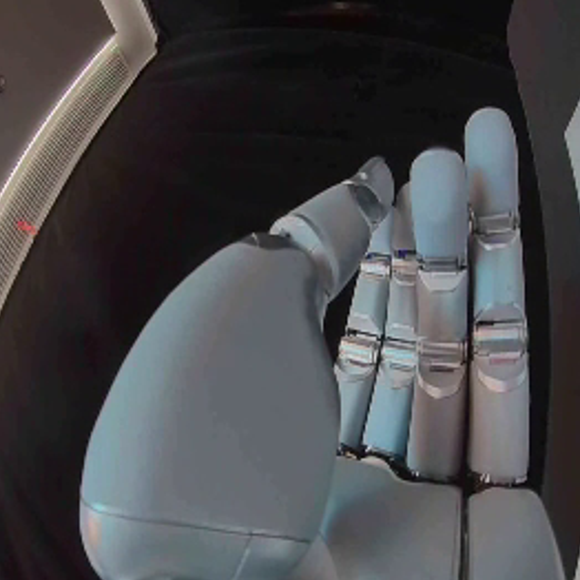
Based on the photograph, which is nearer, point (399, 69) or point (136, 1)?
point (399, 69)

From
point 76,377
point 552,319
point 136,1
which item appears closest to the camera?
point 552,319

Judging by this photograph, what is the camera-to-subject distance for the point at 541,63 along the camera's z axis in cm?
31.3

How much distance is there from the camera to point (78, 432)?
691mm

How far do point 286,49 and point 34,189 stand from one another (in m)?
1.19

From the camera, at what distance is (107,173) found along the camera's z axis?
1.07 m

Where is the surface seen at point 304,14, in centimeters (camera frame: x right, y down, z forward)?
(5.8, -100.7, 115.8)

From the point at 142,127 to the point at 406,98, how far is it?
1038 mm

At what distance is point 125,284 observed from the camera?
82.6 cm

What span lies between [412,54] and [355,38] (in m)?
0.24

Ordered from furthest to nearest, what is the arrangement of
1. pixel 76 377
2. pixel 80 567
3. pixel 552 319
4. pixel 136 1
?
pixel 136 1, pixel 76 377, pixel 80 567, pixel 552 319

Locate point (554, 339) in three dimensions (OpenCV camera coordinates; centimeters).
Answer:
(29.0, 4.6, 25.4)

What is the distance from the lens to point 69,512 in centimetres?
61.2

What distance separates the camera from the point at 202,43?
1304mm

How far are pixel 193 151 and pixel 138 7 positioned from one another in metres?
1.04

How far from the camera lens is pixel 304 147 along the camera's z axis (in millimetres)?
846

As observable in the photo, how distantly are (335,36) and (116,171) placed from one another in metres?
0.98

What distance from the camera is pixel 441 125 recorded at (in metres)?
0.76

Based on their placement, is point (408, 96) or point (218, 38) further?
point (218, 38)

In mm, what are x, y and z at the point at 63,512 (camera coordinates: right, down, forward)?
(-628, 493, 613)

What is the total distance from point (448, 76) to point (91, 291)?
130.5 centimetres

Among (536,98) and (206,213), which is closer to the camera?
(536,98)

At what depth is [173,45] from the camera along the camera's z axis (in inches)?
55.26
